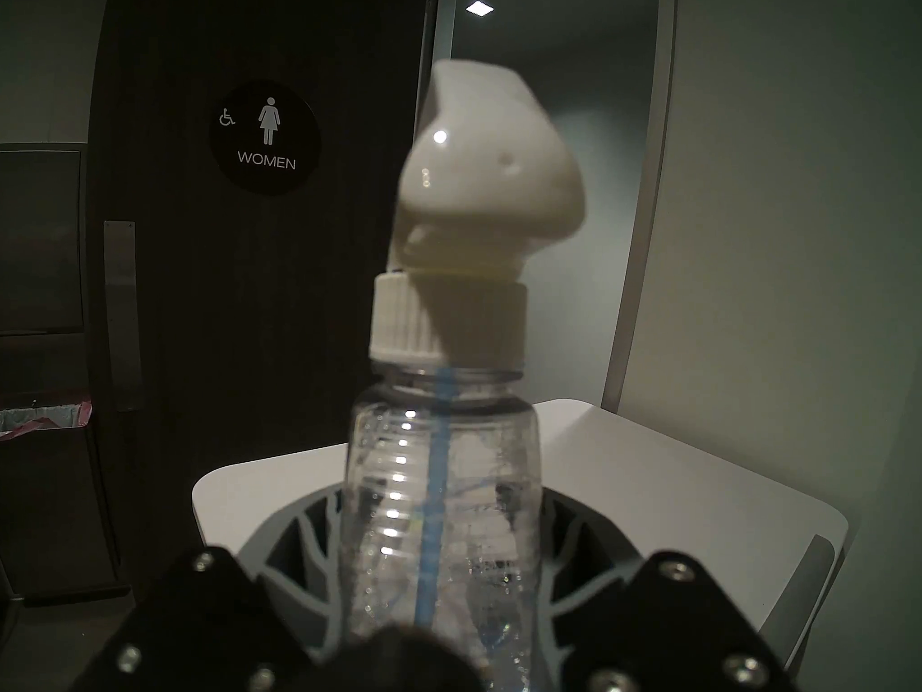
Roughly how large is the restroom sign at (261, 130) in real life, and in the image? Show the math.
Real span ≈ 30.0 cm
Edges: (239, 86), (291, 190)
Span in the image = √((291 − 239)² + (190 − 86)²) = 116 px
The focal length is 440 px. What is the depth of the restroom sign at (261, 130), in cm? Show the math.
Depth = focal length × real span ÷ span in the image = 440 × 30.0 ÷ 116 = 113.8 cm
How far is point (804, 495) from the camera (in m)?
0.506
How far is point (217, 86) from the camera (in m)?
1.014
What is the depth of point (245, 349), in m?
1.245
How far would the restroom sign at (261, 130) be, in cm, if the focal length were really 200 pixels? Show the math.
Depth = focal length × real span ÷ span in the image = 200 × 30.0 ÷ 116 = 51.7 cm
